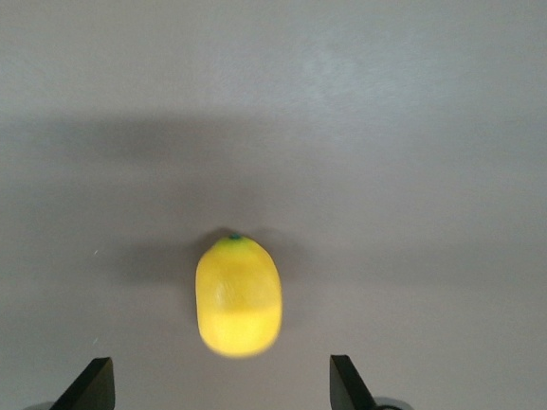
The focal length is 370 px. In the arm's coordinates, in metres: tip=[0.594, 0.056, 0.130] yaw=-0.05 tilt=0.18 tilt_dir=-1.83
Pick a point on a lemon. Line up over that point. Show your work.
Lemon: pixel (238, 288)
Going straight down, the gripper lands at: (232, 289)
Error right in the image ≈ 0.004 m
Error up in the image ≈ 0.000 m
Image right, in the arm's axes = (cos(yaw), sin(yaw)) = (cos(-0.05), sin(-0.05)) = (0.999, -0.050)
Image up, in the arm's axes = (-sin(yaw), cos(yaw)) = (0.050, 0.999)
Move = error right × image right + error up × image up = 0.004 × (0.999, -0.050) + 0.000 × (0.050, 0.999) = (0.004, 0.000) m
Goal = tip + move = (0.594, 0.056) + (0.004, 0.000) = (0.598, 0.056) m
Distance to move = √(0.004² + 0.000²) = 0.004 m
Lined up to begin with (within 0.02 m)? 0.004 < 0.02, so yes
